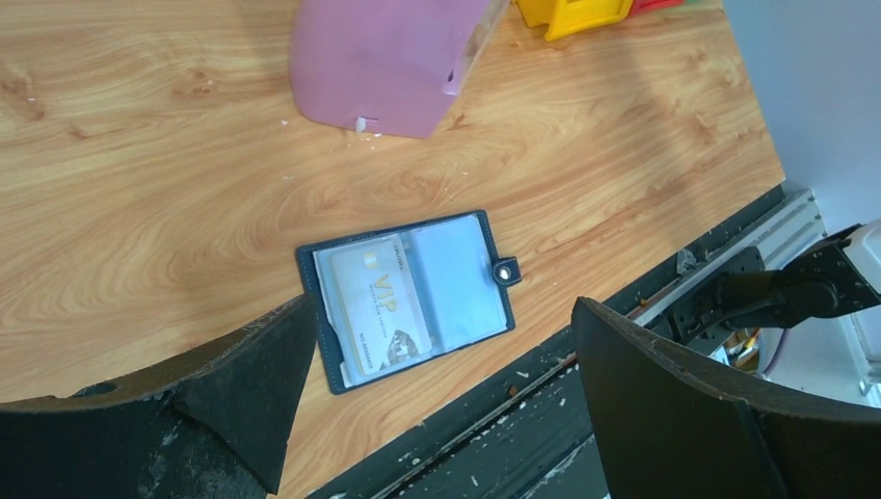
Input: You're trying to reach the card holder seen at (411, 281). Move left or right? Tell me briefly.
Output: Easy: left.
Input: Is the thin credit card seen at (371, 267) to the gripper's left or to its right? Tell me briefly.
Output: Left, judging by the image.
Input: Would the gripper still be short of the thin credit card seen at (371, 267) after advancing 190 mm in the direction it points?
Output: no
Input: Along the direction of approach, how far does the card holder seen at (411, 281) lie ahead of the tips? Tell me briefly.
Output: 112 mm from the fingertips.
